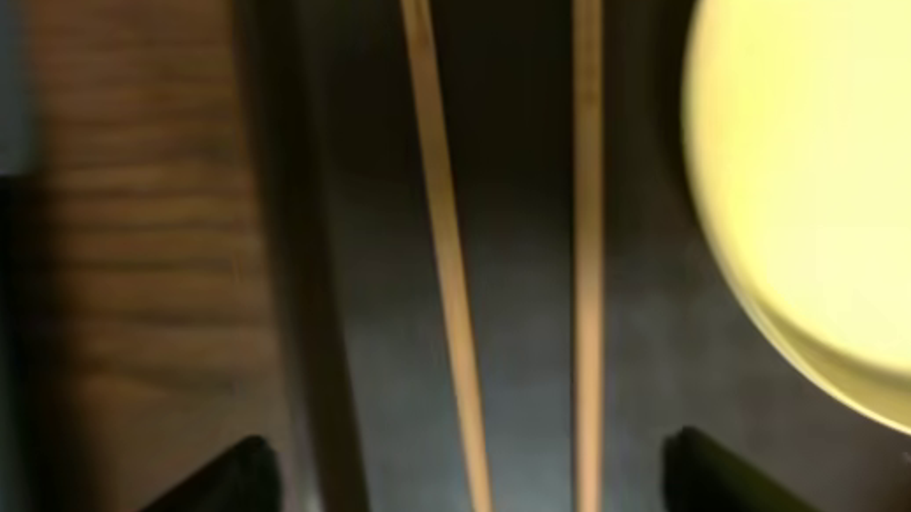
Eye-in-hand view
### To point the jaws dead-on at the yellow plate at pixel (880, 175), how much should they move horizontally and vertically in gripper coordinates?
126 millimeters to the right, 21 millimeters up

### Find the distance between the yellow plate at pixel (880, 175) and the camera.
around 169 millimeters

